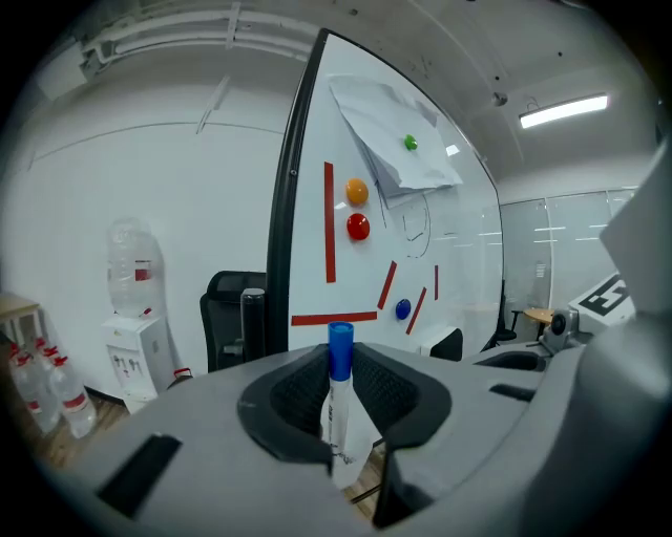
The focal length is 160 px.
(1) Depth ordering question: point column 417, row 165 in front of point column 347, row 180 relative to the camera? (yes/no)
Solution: no
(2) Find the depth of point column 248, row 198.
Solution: 881 mm
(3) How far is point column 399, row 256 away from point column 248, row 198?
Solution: 1025 mm
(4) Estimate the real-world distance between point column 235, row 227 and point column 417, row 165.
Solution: 979 mm
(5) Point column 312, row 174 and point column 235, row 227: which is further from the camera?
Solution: point column 235, row 227
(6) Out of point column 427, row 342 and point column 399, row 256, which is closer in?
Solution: point column 399, row 256
